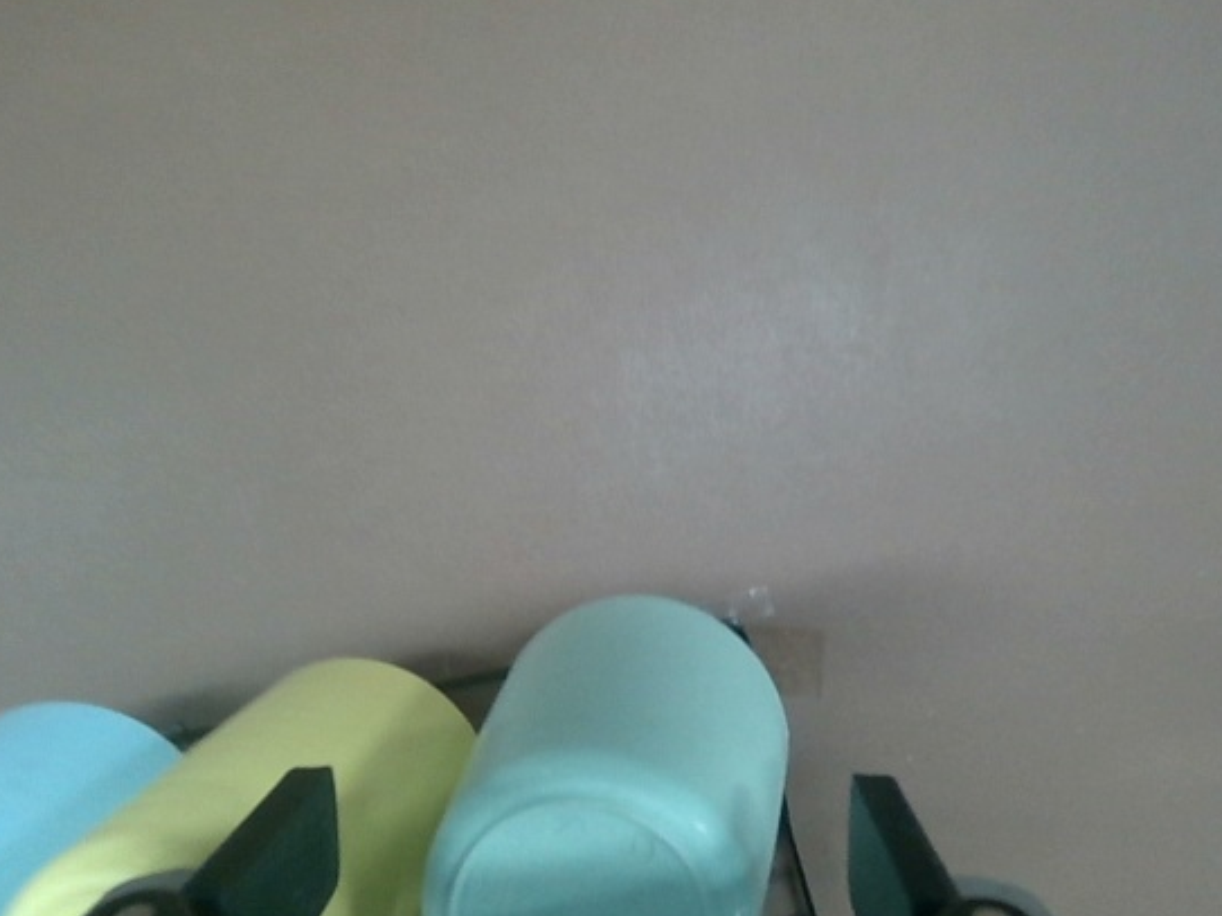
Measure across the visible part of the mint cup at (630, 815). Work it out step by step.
Physical size ~ 5.9 cm
Opposite edges: (458, 787), (775, 840)
Size in pixels = sqrt((775 - 458)**2 + (840 - 787)**2) = 321 px
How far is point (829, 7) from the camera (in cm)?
30.6
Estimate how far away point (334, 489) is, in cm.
30.7
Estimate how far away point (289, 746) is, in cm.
18.8
